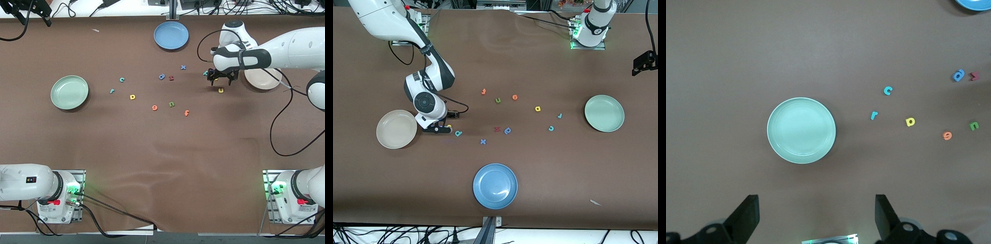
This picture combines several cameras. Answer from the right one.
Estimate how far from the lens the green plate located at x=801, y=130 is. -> Approx. 0.588 m.
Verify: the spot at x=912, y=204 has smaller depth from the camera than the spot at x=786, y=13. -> No.
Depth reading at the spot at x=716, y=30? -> Approx. 0.529 m.
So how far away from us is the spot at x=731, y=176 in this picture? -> Approx. 0.616 m.
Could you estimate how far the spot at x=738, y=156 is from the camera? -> Approx. 0.604 m.
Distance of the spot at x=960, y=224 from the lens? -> Approx. 0.685 m.
